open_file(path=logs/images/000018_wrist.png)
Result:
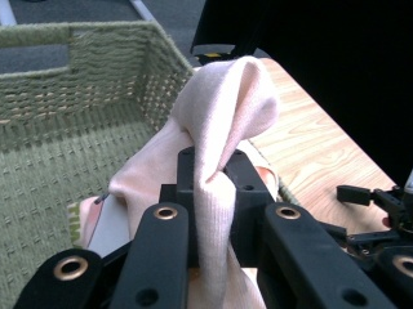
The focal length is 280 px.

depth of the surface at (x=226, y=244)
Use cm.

8.5 cm.

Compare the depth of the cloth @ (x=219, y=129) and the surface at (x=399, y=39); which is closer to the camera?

The cloth @ (x=219, y=129), I think.

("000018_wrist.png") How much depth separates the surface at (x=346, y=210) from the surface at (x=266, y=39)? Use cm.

My estimate is 115.9 cm.

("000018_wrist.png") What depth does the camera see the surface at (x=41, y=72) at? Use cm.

It's 26.3 cm away.

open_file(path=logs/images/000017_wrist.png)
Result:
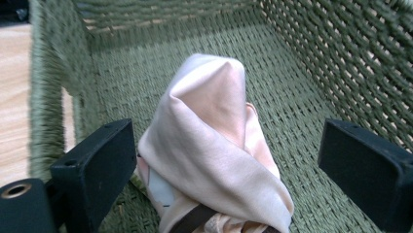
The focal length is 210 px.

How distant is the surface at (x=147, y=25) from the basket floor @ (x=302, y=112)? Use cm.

Close to 22.9 cm.

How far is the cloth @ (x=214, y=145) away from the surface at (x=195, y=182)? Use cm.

I'd say 2.6 cm.

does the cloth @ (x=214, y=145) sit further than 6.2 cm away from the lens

Yes.

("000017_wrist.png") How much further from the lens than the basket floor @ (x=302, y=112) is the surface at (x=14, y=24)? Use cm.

5.2 cm.

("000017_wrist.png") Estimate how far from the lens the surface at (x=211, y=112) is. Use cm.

Estimated at 12.8 cm.

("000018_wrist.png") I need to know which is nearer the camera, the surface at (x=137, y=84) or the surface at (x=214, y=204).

The surface at (x=214, y=204), I think.

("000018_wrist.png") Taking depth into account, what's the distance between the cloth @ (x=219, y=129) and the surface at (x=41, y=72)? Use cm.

Estimated: 25.0 cm.

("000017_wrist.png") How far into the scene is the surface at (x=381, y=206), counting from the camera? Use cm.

Roughly 6.7 cm from the viewpoint.

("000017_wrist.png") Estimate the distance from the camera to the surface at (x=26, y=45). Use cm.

The depth is 26.6 cm.

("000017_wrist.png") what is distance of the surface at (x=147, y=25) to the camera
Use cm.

The depth is 28.7 cm.

